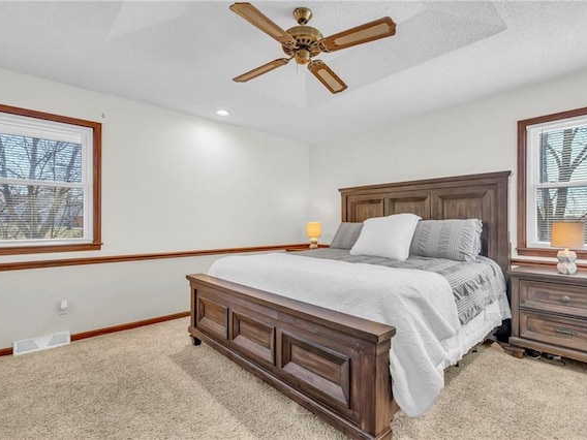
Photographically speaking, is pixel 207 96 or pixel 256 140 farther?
pixel 256 140

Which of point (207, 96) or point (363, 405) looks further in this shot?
point (207, 96)

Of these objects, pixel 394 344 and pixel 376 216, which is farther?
pixel 376 216

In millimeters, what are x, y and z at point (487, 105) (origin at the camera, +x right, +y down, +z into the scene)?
(1970, -1160, 3181)

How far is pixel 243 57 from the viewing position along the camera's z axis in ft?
8.44

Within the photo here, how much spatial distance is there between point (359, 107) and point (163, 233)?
263 centimetres

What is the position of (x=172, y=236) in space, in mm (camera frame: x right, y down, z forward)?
(-1403, 186, 3714)

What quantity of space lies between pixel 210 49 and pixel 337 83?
1.02 metres

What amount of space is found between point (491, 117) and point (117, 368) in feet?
13.2

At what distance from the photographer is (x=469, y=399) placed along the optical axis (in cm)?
192

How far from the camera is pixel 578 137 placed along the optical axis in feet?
9.00

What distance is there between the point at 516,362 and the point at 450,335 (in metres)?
1.24

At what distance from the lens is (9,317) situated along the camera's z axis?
2.78m

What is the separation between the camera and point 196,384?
2.17m

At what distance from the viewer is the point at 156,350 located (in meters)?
2.76

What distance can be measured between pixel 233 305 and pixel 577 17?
298 cm

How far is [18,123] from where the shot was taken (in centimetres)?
288

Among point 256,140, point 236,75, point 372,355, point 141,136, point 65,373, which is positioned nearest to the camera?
point 372,355

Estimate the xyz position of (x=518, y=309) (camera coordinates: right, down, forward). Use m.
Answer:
(1.84, 0.73, 2.56)

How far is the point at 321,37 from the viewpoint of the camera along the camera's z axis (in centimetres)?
201

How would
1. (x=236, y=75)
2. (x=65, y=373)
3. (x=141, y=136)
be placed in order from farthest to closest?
1. (x=141, y=136)
2. (x=236, y=75)
3. (x=65, y=373)

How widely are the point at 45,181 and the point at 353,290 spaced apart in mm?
3036

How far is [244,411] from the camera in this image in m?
1.86
